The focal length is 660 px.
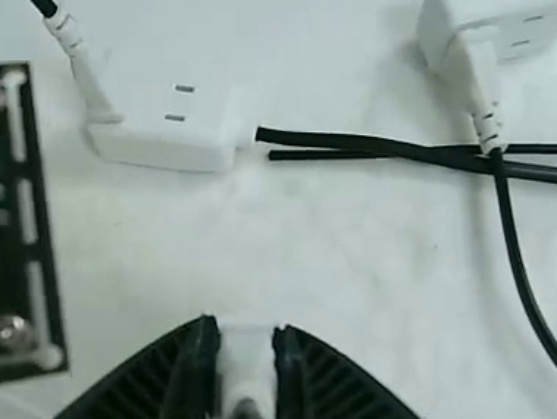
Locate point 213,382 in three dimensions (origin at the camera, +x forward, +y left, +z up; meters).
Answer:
(0.123, 0.012, -0.033)

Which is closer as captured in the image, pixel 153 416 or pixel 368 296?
pixel 153 416

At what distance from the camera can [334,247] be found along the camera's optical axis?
0.215m

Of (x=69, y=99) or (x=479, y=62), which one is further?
(x=69, y=99)

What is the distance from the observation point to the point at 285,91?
24.6 cm

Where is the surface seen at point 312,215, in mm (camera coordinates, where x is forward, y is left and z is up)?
(221, -11, -2)

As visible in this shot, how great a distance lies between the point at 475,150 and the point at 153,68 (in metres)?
0.120

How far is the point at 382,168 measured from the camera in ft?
0.748

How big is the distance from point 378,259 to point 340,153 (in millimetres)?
41

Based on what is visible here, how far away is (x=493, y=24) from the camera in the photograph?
0.224m

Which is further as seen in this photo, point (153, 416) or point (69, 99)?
point (69, 99)

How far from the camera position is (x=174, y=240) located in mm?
221

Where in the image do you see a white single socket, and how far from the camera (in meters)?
[163, 130], 0.227 meters

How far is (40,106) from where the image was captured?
25.1cm

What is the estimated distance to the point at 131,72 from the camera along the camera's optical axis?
0.243 m

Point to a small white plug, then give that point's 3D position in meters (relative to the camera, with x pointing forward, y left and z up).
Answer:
[243, 363], at (0.122, 0.007, -0.029)

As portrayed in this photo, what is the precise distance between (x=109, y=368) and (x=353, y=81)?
0.132 m

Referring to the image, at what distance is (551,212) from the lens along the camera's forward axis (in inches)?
8.49

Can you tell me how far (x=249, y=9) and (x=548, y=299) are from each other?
0.155 metres
